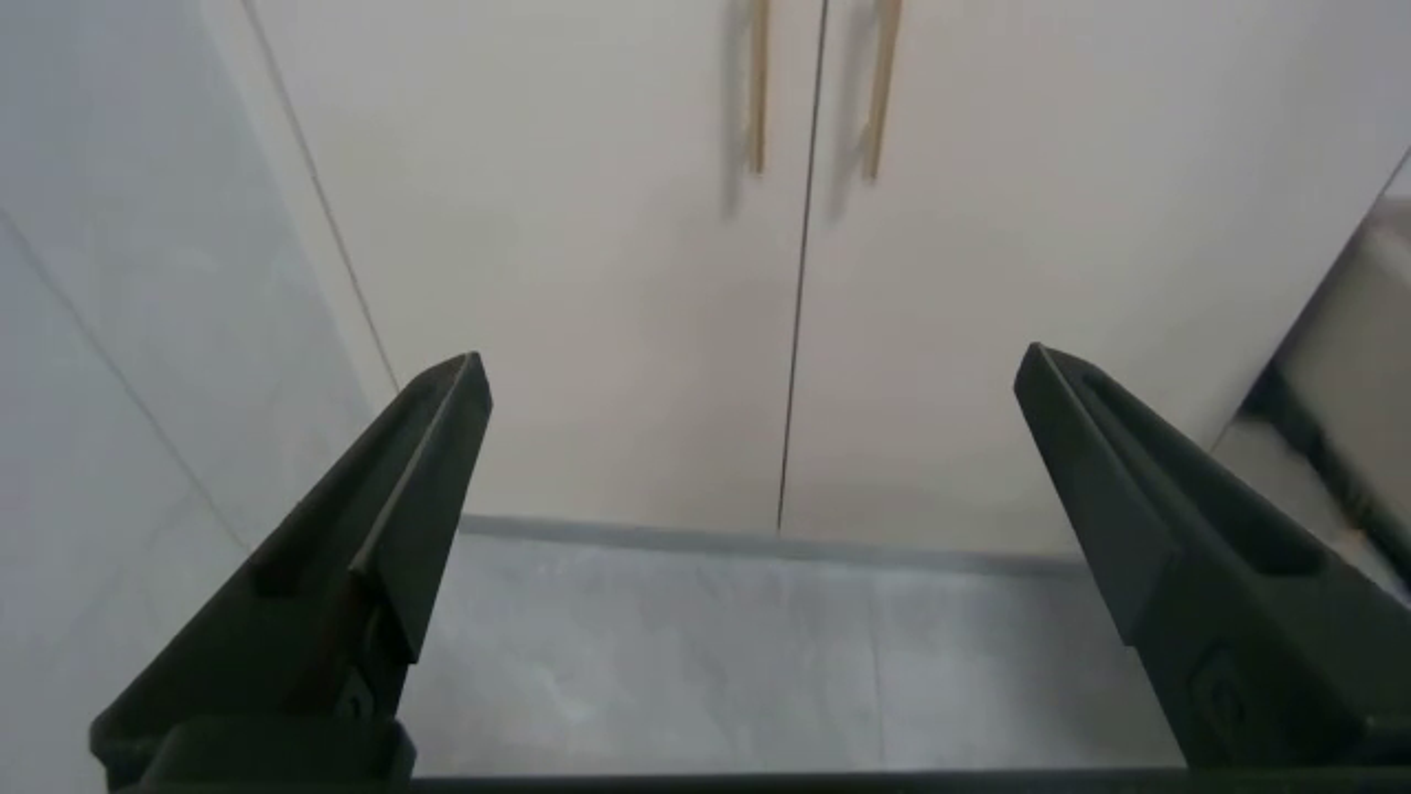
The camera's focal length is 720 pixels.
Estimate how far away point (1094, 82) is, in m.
0.463
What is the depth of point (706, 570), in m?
0.910
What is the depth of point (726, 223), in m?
0.559
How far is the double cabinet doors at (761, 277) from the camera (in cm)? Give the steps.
True span ≈ 78.3 cm
Edge pixels: (356, 277), (1319, 277)
Apparent span = 1319 - 356 = 963 px
Depth = focal length * true span / apparent span = 720 * 78.3 / 963 = 58.5 cm
